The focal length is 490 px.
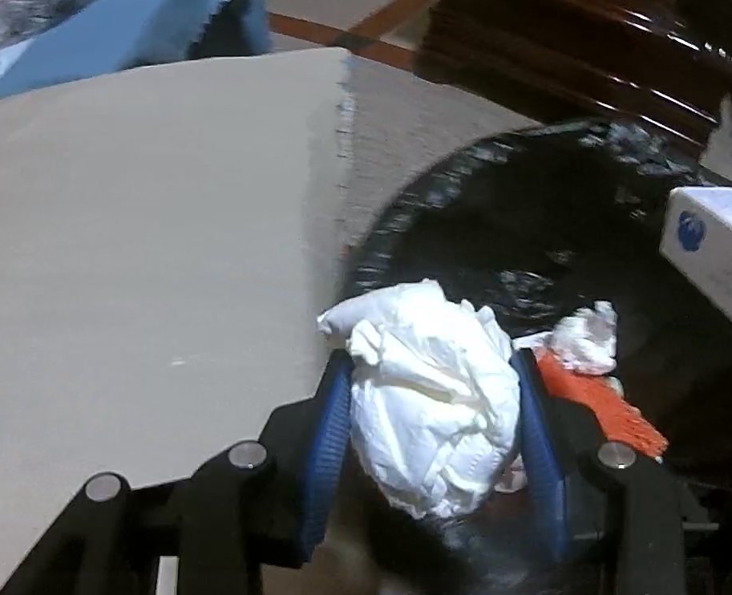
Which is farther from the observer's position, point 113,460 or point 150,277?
point 150,277

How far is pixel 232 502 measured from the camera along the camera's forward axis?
0.231 feet

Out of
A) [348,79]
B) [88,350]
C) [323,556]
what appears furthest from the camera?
[348,79]

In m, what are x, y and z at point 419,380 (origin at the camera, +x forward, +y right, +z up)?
(0.105, 0.011, -0.018)

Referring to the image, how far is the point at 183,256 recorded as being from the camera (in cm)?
32.1

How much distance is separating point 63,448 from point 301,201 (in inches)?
9.22

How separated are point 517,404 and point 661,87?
115.1cm

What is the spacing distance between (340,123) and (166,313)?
0.786ft

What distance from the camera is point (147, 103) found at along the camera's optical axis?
0.418 m

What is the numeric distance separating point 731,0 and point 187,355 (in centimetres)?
114.3

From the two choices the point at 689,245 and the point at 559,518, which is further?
the point at 689,245

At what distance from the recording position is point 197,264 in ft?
1.041

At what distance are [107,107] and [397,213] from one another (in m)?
0.331

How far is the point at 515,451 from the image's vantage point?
100 mm

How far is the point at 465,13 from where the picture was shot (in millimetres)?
1067

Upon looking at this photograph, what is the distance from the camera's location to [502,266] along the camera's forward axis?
0.413 metres

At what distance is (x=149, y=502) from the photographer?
2.99 inches

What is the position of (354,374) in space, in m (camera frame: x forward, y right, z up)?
(0.114, -0.003, -0.018)

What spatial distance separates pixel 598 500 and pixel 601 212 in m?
0.338

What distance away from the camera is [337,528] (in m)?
0.230

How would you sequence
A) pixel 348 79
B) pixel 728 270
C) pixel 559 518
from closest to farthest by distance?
pixel 559 518 < pixel 728 270 < pixel 348 79

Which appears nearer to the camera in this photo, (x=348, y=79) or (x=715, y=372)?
(x=715, y=372)

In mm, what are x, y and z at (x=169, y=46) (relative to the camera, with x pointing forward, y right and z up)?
(610, -298, 350)
